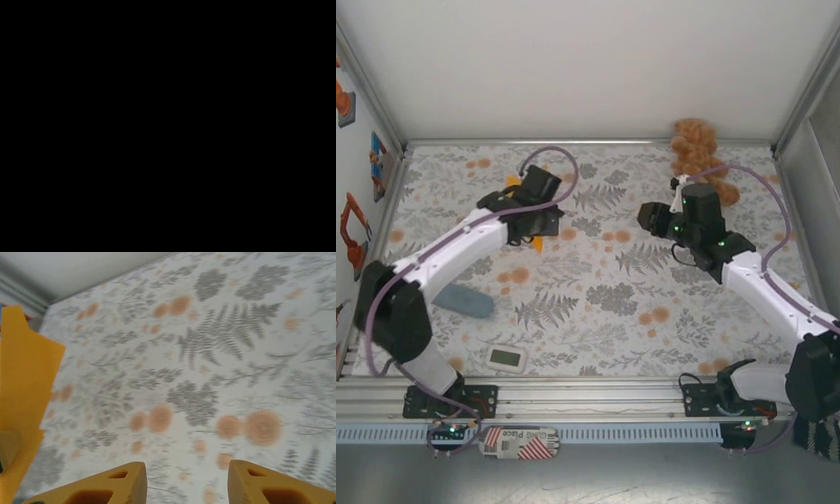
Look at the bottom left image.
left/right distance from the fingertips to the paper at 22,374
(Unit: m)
left by 0.170 m

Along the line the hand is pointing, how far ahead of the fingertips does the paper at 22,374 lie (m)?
0.171 m

